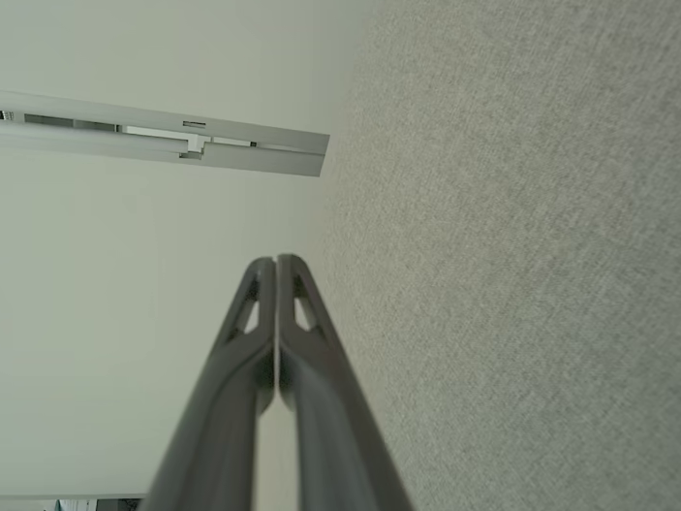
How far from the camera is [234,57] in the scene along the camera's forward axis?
671mm

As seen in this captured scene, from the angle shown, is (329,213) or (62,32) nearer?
(329,213)

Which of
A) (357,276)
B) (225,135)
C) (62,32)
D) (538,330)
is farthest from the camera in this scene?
(225,135)

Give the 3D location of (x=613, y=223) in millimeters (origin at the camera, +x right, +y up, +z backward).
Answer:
(84, 10, -163)

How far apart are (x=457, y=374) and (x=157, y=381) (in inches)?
36.47

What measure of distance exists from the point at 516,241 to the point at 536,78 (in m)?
0.064

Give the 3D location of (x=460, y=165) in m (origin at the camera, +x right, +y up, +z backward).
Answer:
(0.055, 0.042, -0.233)

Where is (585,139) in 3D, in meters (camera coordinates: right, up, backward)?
(0.081, 0.039, -0.172)

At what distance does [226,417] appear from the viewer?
0.066m

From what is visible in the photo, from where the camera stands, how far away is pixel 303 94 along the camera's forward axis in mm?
731

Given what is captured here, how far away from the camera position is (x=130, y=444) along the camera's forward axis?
1100 mm

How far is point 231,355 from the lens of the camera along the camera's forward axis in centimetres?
7.6

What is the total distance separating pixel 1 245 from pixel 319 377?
0.875 metres

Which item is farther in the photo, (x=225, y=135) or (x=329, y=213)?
(x=225, y=135)

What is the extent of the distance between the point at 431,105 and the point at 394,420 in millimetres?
171

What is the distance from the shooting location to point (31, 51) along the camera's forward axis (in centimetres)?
58.7

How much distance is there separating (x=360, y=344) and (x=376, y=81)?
0.180 m

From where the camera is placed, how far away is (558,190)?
0.598 ft

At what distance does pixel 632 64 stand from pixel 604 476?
0.418ft

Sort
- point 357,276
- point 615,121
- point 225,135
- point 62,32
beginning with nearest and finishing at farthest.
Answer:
point 615,121
point 357,276
point 62,32
point 225,135

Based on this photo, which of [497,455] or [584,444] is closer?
[584,444]

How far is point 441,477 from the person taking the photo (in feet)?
0.769

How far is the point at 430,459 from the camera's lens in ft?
0.797
